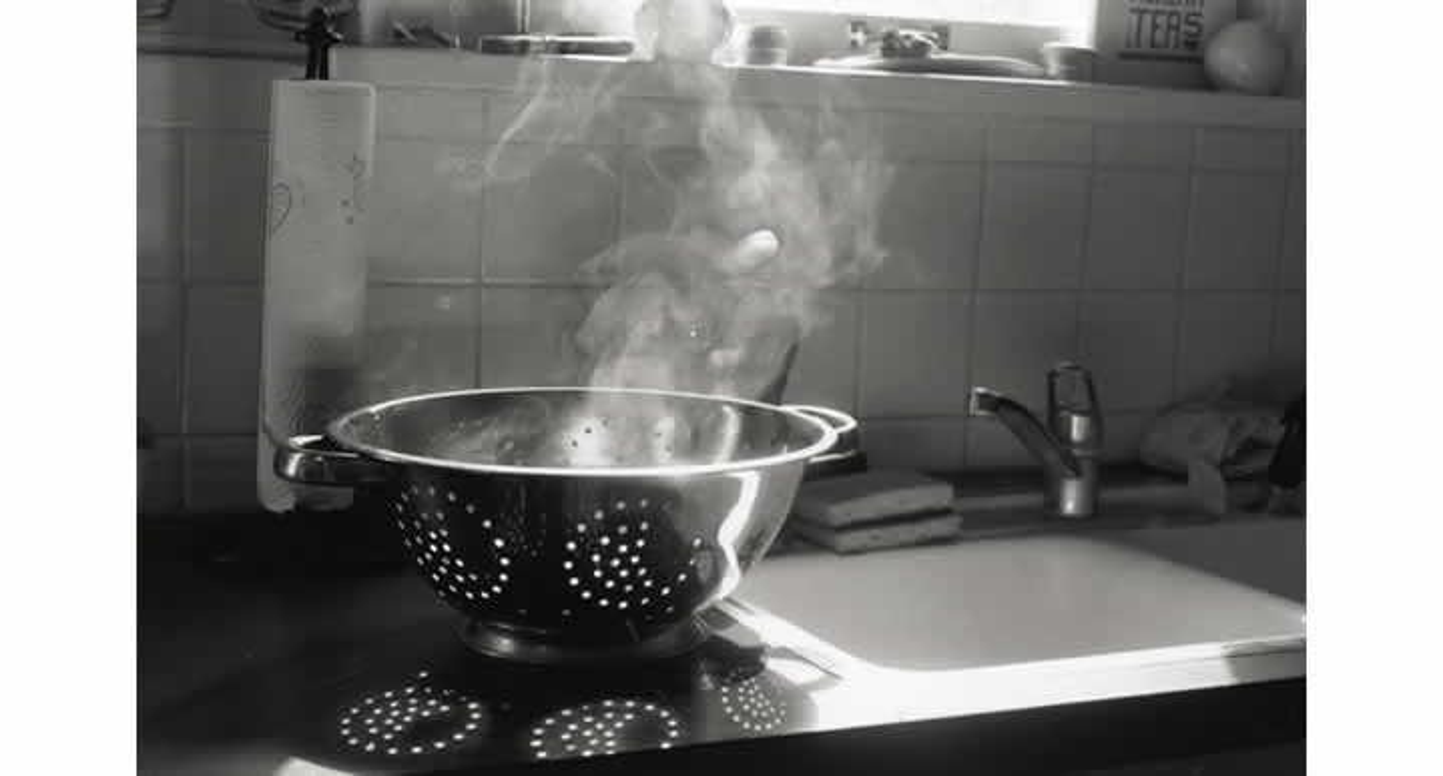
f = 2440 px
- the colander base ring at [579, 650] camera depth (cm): 131
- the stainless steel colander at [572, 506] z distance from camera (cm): 125
